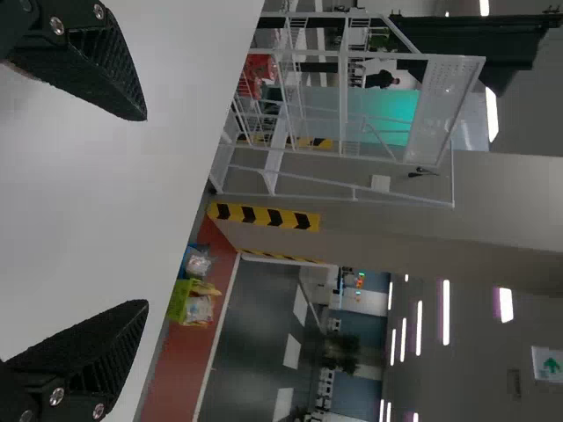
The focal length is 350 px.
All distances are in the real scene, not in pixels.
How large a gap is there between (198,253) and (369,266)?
1.402 metres

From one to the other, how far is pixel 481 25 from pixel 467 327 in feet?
13.917

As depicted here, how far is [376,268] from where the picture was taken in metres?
2.826

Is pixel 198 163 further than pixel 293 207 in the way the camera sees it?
No

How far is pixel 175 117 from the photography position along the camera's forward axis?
484 mm

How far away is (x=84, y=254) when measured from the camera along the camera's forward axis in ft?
1.146

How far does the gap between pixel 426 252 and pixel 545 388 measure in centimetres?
175.2

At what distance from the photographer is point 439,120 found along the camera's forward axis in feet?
5.200

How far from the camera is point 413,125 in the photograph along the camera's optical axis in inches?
64.65

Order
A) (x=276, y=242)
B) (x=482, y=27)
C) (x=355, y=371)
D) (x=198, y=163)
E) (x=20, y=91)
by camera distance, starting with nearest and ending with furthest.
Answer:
1. (x=20, y=91)
2. (x=198, y=163)
3. (x=482, y=27)
4. (x=276, y=242)
5. (x=355, y=371)

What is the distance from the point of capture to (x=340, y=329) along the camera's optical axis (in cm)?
1111.7

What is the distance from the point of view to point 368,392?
33.756ft

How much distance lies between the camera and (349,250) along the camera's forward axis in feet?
8.395

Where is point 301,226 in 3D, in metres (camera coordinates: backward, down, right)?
(-2.320, 0.117, 0.106)

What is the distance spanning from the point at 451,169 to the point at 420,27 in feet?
2.803

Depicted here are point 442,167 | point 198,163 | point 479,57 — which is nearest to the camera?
point 198,163

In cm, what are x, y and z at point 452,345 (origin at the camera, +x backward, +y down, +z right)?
(-527.9, 211.2, 256.6)

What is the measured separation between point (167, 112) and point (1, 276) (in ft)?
0.907

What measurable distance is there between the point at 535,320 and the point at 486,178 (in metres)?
1.821

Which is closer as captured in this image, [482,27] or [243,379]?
[482,27]

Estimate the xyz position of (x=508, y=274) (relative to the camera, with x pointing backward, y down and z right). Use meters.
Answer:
(-2.381, 0.458, 1.549)

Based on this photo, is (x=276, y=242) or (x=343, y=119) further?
(x=276, y=242)

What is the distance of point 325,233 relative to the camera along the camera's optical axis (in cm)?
234.5
